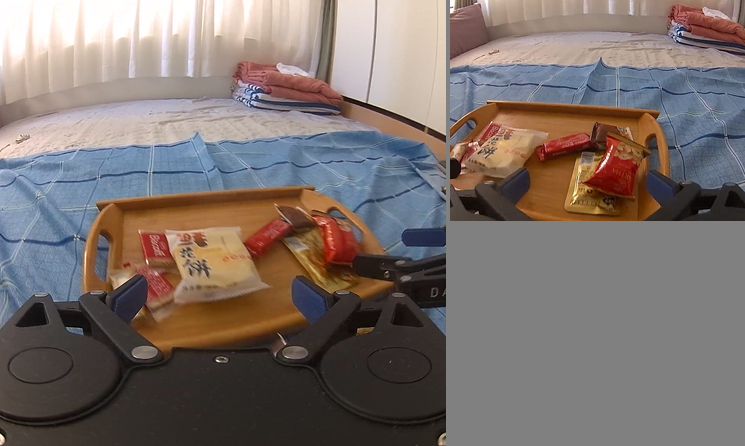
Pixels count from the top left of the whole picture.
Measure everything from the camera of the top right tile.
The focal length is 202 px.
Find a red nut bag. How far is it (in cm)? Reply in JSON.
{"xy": [617, 166], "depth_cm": 22.1}
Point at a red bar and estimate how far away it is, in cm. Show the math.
Location: (566, 145)
Edges: (536, 152), (591, 141)
Apparent size = √((591 - 536)² + (152 - 141)²) = 56 px
True size ≈ 8.3 cm
Depth = focal length · true size / apparent size = 202 · 8.3 / 56 = 29.9 cm
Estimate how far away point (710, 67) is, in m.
0.69
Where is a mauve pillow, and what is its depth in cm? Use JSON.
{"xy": [453, 31], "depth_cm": 110.8}
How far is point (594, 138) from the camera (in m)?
0.30
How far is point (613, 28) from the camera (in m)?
1.40
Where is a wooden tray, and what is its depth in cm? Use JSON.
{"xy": [563, 112], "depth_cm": 39.4}
